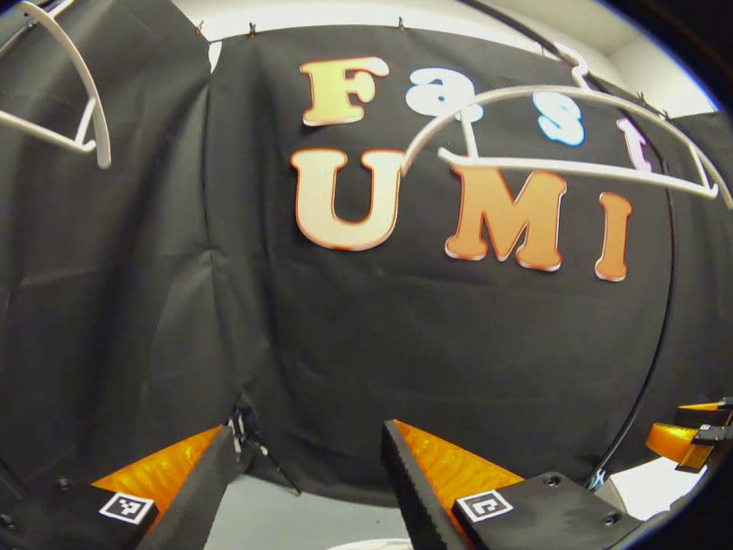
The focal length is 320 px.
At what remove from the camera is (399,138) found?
854mm

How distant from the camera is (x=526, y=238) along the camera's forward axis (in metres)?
0.789

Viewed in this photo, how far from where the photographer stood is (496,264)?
832 millimetres

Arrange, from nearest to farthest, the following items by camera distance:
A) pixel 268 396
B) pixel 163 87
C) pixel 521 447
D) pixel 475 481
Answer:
pixel 475 481
pixel 163 87
pixel 521 447
pixel 268 396

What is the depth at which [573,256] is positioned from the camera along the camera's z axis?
2.472ft

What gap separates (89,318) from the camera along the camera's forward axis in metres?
0.440

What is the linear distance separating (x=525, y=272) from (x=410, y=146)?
521mm

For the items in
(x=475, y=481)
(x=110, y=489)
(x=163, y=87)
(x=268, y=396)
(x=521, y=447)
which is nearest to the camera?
(x=110, y=489)

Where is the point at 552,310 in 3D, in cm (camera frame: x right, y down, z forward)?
(54.2, 10.2, 77.9)

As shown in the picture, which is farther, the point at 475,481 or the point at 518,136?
the point at 518,136

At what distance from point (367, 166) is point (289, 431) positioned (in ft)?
3.535

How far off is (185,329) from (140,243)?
0.326m

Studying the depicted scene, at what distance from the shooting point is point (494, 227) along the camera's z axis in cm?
80.6

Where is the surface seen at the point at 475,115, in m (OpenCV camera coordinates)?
(0.369, -0.565, 0.824)

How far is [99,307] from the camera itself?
0.475m

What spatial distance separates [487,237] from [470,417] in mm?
619

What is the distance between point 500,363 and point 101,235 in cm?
109.2

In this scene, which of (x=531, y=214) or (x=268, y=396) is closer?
(x=531, y=214)

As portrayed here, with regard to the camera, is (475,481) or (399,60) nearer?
(475,481)

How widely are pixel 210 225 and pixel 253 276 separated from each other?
23.5cm

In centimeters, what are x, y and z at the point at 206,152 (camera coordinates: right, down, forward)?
(-50.8, -47.9, 86.7)

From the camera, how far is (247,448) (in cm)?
100.1

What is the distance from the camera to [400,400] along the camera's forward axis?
912 millimetres
